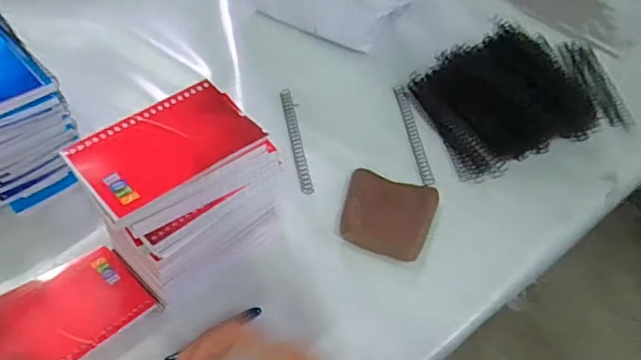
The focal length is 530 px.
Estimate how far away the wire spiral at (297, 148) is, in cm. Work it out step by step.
Edge pixels: (284, 90), (307, 195)
Actual size ≈ 11.9 cm
Size in the image = √((307 - 284)² + (195 - 90)²) = 107 px
Distance = focal length · actual size / size in the image = 530 · 11.9 / 107 = 58.9 cm
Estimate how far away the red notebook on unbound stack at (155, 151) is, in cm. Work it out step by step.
Edge pixels: (88, 190), (244, 113)
Actual size ≈ 12.8 cm
Size in the image = √((244 - 88)² + (190 - 113)²) = 174 px
Distance = focal length · actual size / size in the image = 530 · 12.8 / 174 = 39.0 cm
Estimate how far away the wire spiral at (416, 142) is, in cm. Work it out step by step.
Edge pixels: (399, 85), (429, 186)
Actual size ≈ 12.1 cm
Size in the image = √((429 - 399)² + (186 - 85)²) = 105 px
Distance = focal length · actual size / size in the image = 530 · 12.1 / 105 = 61.1 cm
